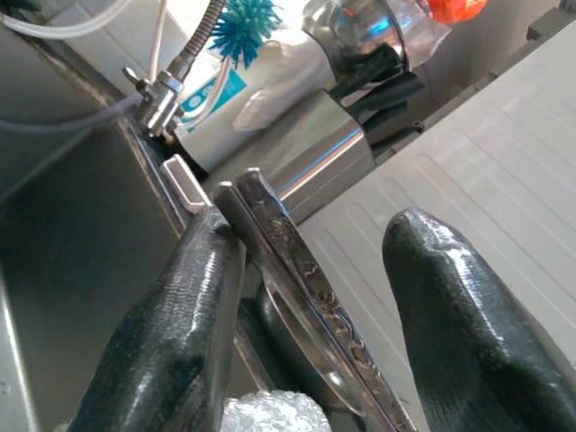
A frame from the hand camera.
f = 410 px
If I'm looking through this camera, how far away is the spot at (116, 65)? In cm, please. Leave out the unit.
Answer: 51.8
Work out how far the spot at (176, 20) is from the camera's viewpoint. In cm, please. Leave out the unit.
Answer: 53.6
Determine whether the spot at (472, 283) or the spot at (569, 242) is closer to the camera.
Answer: spot at (472, 283)
The spot at (276, 90) further away than the spot at (361, 298)? Reply YES or NO.
Answer: NO.
How far does the camera sit from the spot at (542, 46)? In cm, please. Leave out the unit.
Answer: 79.1
